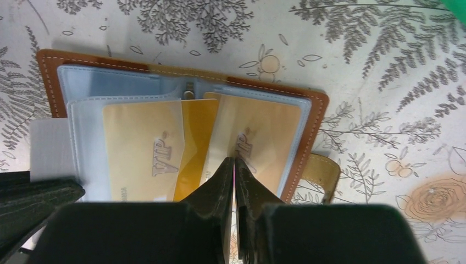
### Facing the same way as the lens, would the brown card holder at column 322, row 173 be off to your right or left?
right

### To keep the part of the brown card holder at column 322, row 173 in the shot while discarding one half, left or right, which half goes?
left

